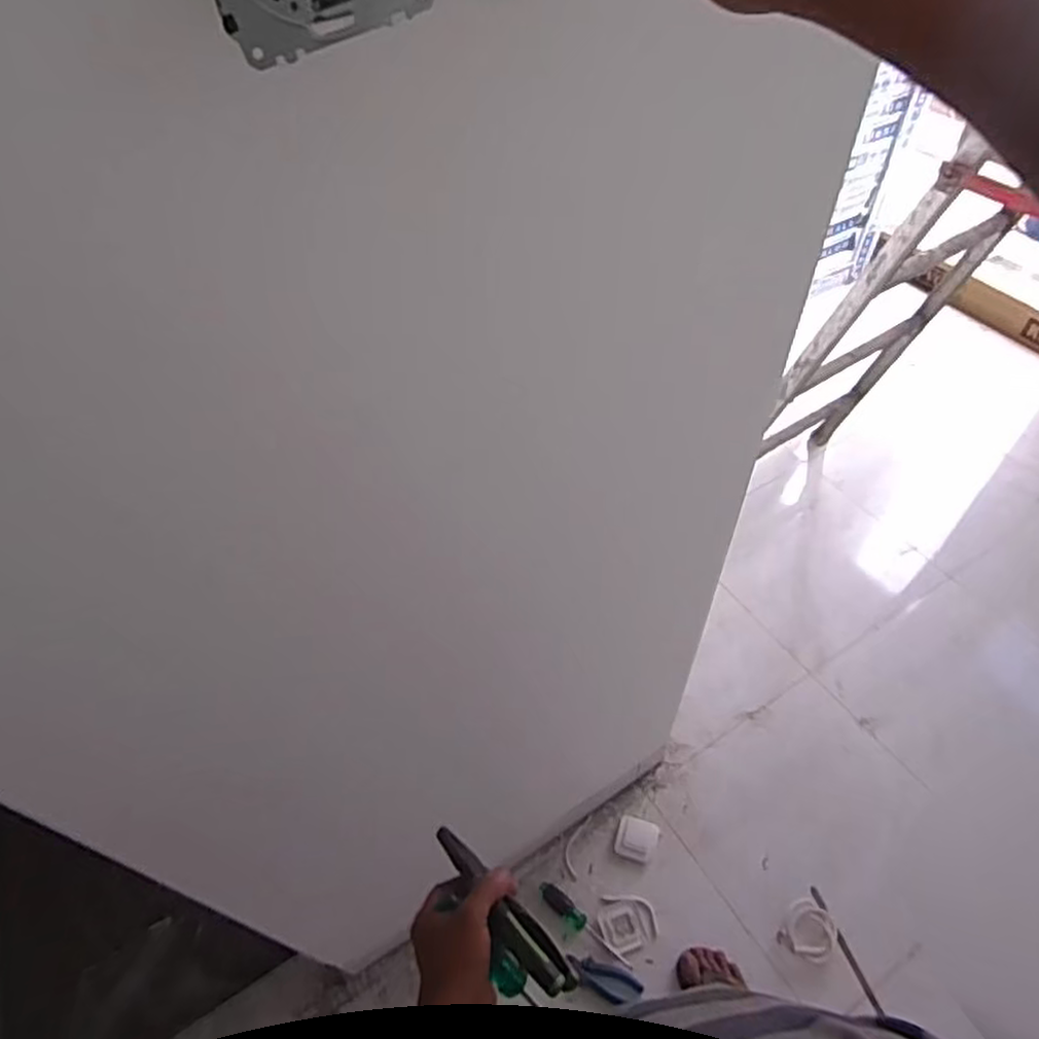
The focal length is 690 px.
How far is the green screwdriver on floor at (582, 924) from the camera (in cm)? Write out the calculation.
Edges: (542, 882), (629, 968)
Actual size ~ 24.4 cm
Size in the image = sqrt((629 - 542)**2 + (968 - 882)**2) = 122 px
Depth = focal length * actual size / size in the image = 690 * 24.4 / 122 = 138.0 cm
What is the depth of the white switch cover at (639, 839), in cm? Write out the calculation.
Edges: (643, 818), (629, 861)
Actual size ~ 9.4 cm
Size in the image = sqrt((643 - 629)**2 + (861 - 818)**2) = 45 px
Depth = focal length * actual size / size in the image = 690 * 9.4 / 45 = 144.1 cm
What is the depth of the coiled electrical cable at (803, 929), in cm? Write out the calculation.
Edges: (786, 912), (832, 952)
Actual size ~ 11.9 cm
Size in the image = sqrt((832 - 786)**2 + (952 - 912)**2) = 61 px
Depth = focal length * actual size / size in the image = 690 * 11.9 / 61 = 134.6 cm
